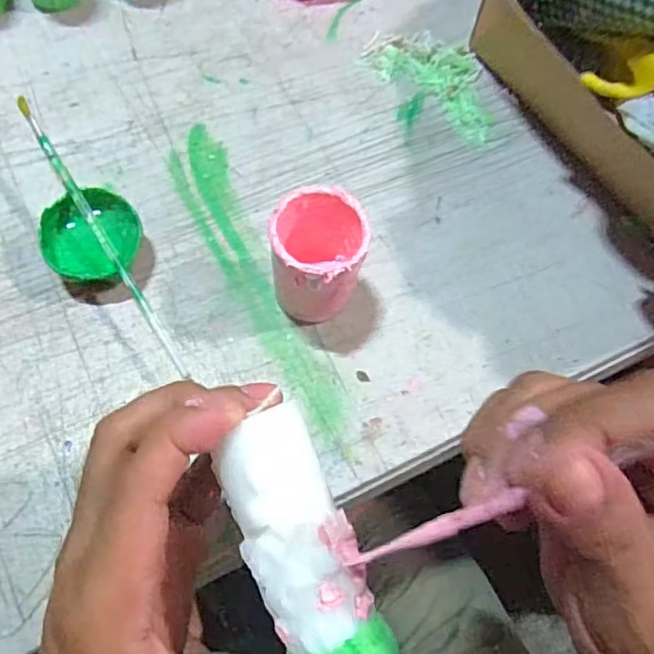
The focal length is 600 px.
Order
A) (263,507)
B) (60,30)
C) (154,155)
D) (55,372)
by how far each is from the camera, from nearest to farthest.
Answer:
(263,507) < (55,372) < (154,155) < (60,30)

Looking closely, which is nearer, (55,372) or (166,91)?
(55,372)

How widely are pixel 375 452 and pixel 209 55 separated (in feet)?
0.995

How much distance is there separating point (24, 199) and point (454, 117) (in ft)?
0.938

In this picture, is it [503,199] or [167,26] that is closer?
[503,199]

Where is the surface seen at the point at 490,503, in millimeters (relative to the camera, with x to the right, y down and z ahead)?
(48, 52, 179)

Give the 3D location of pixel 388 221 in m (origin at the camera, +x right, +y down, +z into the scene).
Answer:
(0.038, -0.066, 0.383)

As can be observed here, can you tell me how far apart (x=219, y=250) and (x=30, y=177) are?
133 mm

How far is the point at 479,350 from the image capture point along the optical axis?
34.7cm

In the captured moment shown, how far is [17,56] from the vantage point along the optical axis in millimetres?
419

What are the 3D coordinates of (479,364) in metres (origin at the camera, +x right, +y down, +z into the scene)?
(0.086, 0.022, 0.343)

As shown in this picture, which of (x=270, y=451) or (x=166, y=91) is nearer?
(x=270, y=451)

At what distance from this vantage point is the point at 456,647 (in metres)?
0.454

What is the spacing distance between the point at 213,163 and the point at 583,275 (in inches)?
9.52

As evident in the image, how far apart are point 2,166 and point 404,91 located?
0.271m

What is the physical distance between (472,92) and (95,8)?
0.922 feet

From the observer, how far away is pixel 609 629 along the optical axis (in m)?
0.169

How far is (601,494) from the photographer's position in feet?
0.513

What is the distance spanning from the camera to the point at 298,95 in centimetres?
42.1

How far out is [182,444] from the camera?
0.196 metres

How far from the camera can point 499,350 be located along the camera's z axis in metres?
0.349

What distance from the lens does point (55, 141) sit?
39.0 centimetres

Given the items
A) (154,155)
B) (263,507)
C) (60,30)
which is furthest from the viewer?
(60,30)
